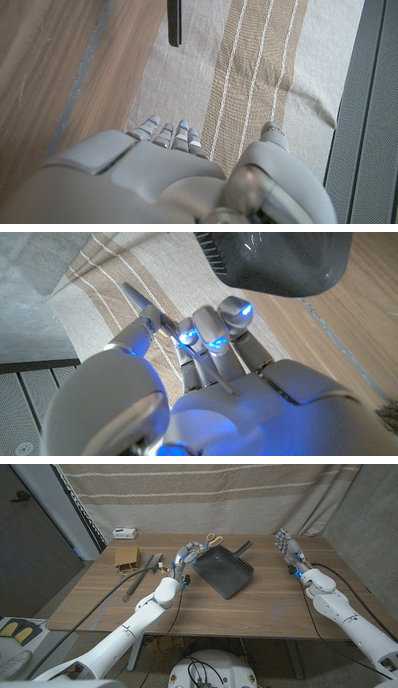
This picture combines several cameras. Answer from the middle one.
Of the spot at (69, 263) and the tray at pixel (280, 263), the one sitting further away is the spot at (69, 263).
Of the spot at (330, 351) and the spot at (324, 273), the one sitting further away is the spot at (330, 351).
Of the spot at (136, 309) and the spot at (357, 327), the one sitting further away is the spot at (136, 309).
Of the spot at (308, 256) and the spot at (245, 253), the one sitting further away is the spot at (245, 253).
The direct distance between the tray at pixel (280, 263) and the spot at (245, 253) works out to 8.5 centimetres.
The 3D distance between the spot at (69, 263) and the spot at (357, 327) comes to 116.5 centimetres.
